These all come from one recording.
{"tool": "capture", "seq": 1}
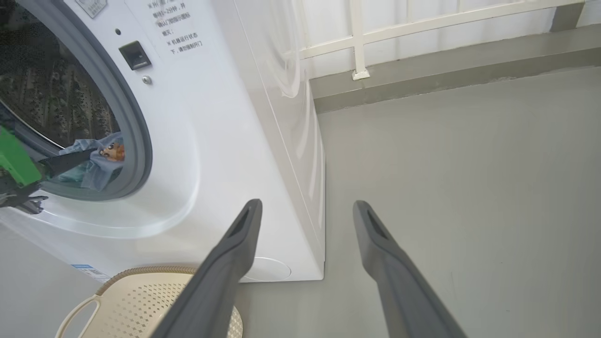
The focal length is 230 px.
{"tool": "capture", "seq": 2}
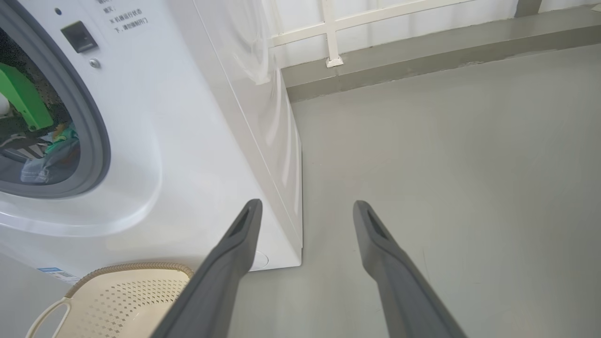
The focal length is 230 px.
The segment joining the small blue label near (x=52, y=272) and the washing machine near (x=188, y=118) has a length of 56.6 cm.
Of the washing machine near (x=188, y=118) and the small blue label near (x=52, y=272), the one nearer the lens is the washing machine.
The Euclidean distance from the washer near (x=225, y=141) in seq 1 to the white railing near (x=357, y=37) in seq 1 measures 75.4 cm.
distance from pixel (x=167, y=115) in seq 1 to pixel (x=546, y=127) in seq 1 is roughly 82.5 cm
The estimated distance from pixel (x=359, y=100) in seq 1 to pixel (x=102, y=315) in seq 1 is 91.5 cm.
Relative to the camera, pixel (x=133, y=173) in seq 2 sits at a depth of 29.3 cm.
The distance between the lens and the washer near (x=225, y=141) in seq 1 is 23.5 cm.
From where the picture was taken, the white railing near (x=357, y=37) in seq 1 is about 79.4 cm away.
